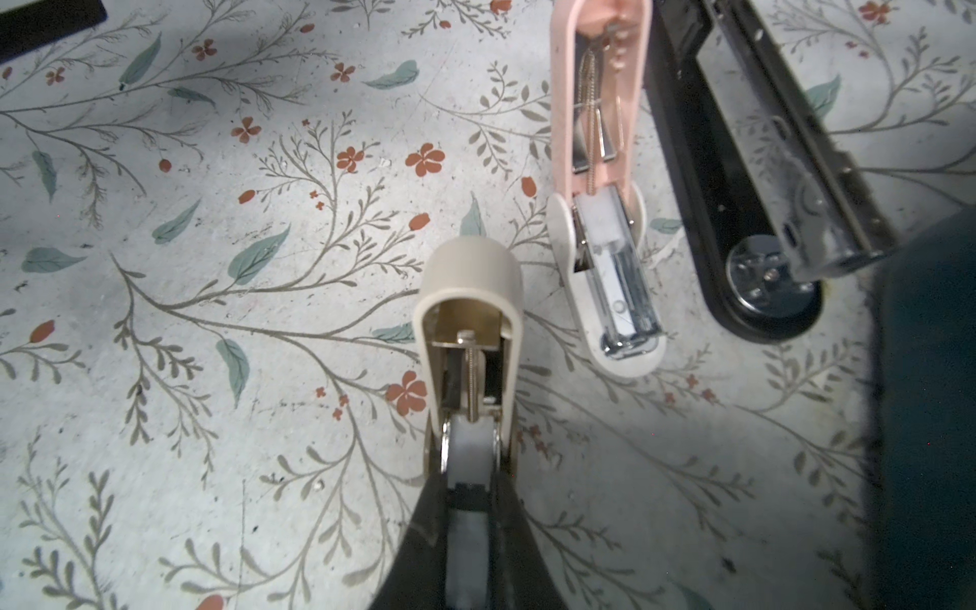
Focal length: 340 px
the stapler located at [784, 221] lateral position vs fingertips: 3.9 in right
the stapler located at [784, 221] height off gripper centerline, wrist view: 2.3 in up
